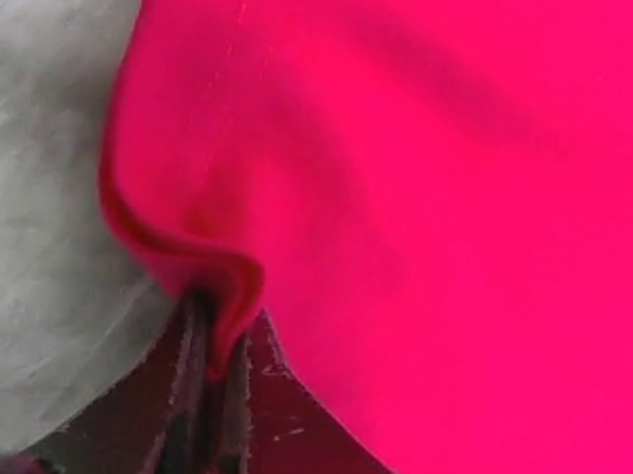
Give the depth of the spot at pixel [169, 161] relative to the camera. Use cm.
From where the picture was taken, the spot at pixel [169, 161] is about 13.9cm away.
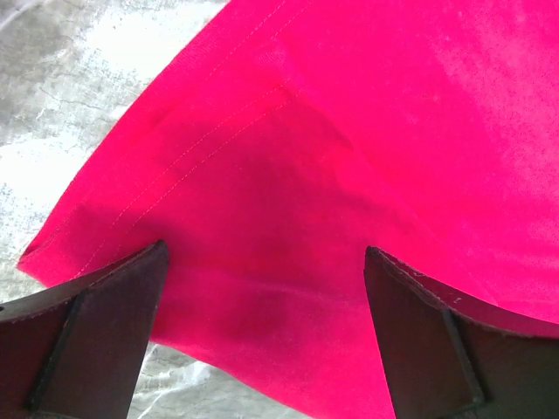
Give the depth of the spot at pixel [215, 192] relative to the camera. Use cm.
From where the picture was taken, the spot at pixel [215, 192] is about 15.0cm away.
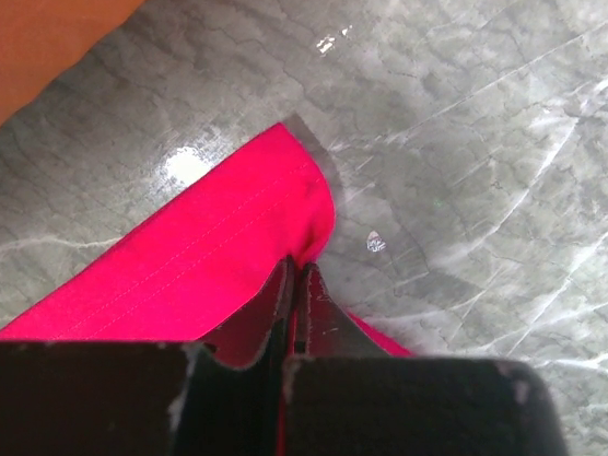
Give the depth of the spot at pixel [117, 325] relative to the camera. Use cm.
From where the picture was taken, the spot at pixel [117, 325] is about 16.6cm away.
